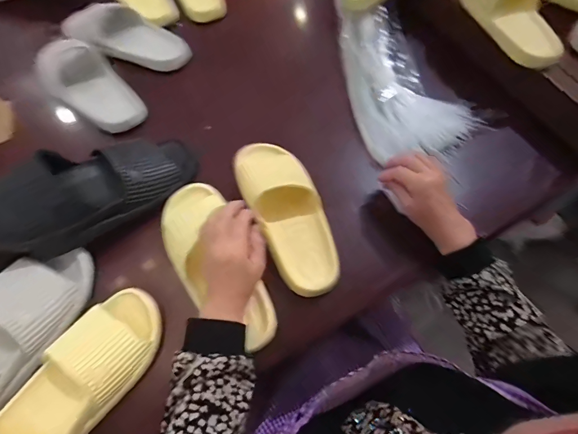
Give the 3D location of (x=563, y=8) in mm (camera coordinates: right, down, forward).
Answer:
(481, -366, 593)

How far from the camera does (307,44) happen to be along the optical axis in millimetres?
608

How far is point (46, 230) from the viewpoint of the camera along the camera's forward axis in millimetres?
485

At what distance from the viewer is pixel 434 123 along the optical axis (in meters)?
0.592

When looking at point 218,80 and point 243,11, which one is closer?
point 218,80

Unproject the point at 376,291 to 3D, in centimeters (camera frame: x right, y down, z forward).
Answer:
(14.6, 12.4, 56.4)

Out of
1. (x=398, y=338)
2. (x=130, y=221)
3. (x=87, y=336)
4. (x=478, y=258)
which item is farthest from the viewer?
(x=398, y=338)

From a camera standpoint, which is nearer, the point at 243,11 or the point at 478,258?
the point at 478,258

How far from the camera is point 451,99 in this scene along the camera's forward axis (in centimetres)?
64.5

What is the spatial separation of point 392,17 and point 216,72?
36.9 cm

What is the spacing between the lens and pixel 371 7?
68.2 cm

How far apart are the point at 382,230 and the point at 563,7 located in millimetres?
504

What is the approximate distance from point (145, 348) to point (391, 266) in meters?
0.378

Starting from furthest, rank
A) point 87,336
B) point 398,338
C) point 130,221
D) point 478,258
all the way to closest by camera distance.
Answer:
point 398,338
point 478,258
point 130,221
point 87,336

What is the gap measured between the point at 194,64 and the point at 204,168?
25.4 centimetres

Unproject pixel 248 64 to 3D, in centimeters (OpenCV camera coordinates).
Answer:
(-7.9, -29.3, 65.2)

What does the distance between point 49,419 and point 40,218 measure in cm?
26.2

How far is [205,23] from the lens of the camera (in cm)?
74.3

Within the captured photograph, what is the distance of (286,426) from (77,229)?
0.453m

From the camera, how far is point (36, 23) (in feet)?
3.170

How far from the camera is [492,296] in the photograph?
0.442 m

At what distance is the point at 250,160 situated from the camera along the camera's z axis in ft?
1.820
